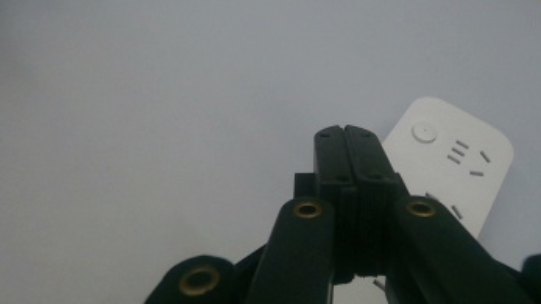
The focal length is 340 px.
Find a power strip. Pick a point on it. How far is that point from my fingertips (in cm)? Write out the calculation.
Where the fingertips would meet: at (331, 152), depth ≈ 11.2 cm
Power strip: at (449, 152), depth ≈ 19.8 cm
Forward = object depth − fingertip depth = 19.8 − 11.2 = 8.6 cm
Right of the fingertips ≈ 7.6 cm
Down from the fingertips ≈ 0.5 cm
Distance = √(forward² + right² + down²) = √(8.6² + 7.6² + 0.5²) = 11.5 cm
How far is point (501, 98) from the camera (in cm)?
26.8
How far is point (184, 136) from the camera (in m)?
0.234
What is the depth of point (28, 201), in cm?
20.3
